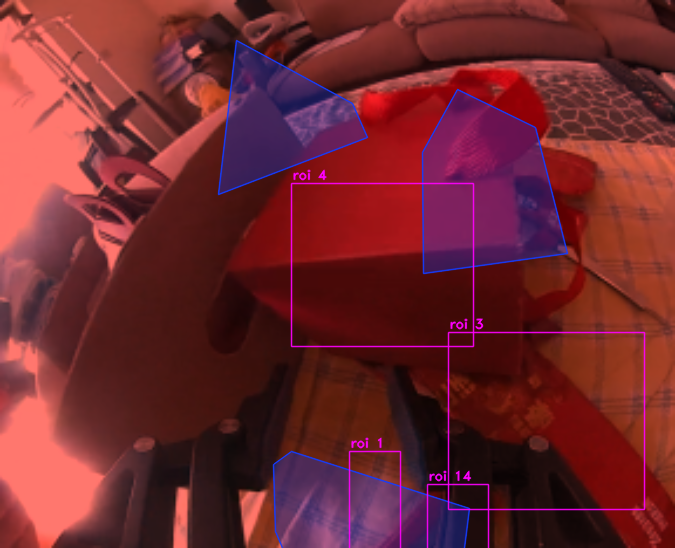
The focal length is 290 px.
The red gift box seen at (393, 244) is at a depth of 3.2 inches.
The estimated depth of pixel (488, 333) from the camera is 3.8 inches.
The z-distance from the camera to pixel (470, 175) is 3.1 inches.
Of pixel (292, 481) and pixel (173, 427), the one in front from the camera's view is pixel (173, 427).
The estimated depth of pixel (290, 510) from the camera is 5.7 inches.
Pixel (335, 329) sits 5.7 inches from the camera.
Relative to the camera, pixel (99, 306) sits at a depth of 3.6 inches.
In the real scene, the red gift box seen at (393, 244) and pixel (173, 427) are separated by 5.2 inches, point to point.
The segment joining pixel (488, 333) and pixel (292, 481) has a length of 6.1 inches.
